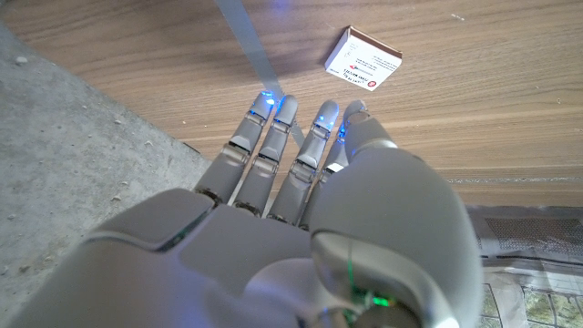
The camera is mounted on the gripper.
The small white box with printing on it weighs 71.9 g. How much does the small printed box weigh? The small printed box weighs 71.9 g.
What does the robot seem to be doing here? It seems to be reaching toward a small box on a wooden surface.
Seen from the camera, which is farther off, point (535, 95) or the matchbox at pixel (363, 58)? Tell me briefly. Point (535, 95), by depth.
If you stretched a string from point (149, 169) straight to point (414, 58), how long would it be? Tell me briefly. About 371 millimeters apart.
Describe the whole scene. A grey robotic hand stretches over a brown wood-grain surface where a small white box with printed text is lying. A strip of grey tape runs across the wood near the fingertips. A rough grey floor is visible on the left, and a dark mesh-like item and some tile-like squares are at the lower right.
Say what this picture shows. A grey robotic hand with small blue lights is held over a wood-grain surface, with a small white box lying just beyond its fingers.
